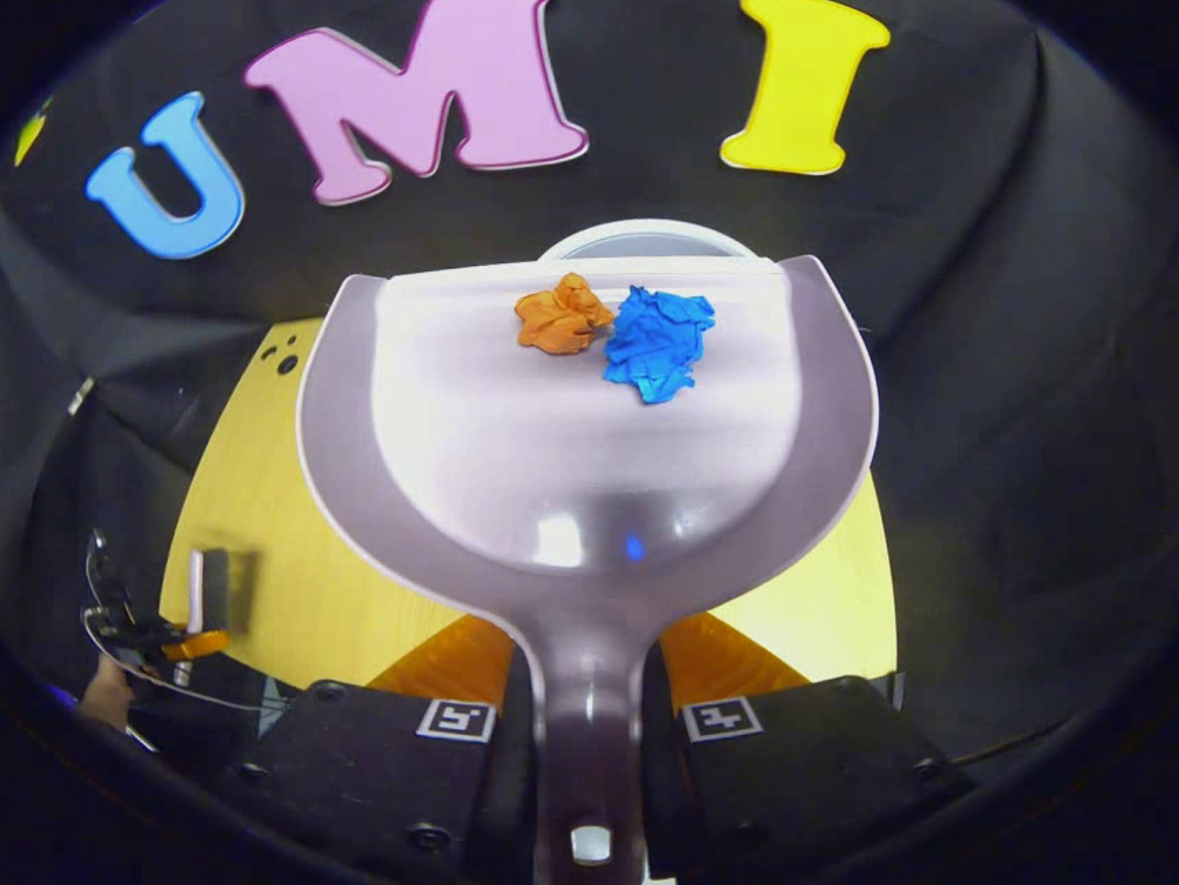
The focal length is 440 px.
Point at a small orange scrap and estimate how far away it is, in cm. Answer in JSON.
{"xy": [561, 314], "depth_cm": 16.5}
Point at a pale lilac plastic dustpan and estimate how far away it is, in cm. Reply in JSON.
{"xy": [579, 510], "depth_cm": 14.6}
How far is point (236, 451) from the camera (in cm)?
49.0
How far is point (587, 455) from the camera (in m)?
0.153
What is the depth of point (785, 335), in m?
0.161
